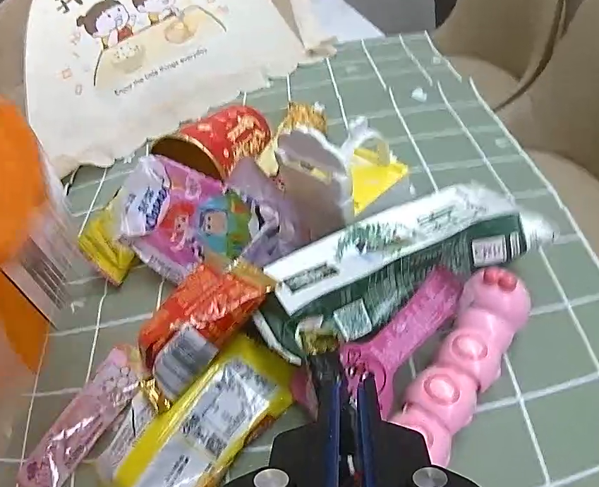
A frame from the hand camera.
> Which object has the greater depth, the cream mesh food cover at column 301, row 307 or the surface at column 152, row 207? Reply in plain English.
No cream mesh food cover in view, so I can't say.
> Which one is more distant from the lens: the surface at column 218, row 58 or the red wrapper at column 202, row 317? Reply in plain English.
the surface at column 218, row 58
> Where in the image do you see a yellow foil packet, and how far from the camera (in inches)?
column 202, row 426, 7.7 inches
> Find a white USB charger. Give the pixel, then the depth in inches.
I can't see the white USB charger here.
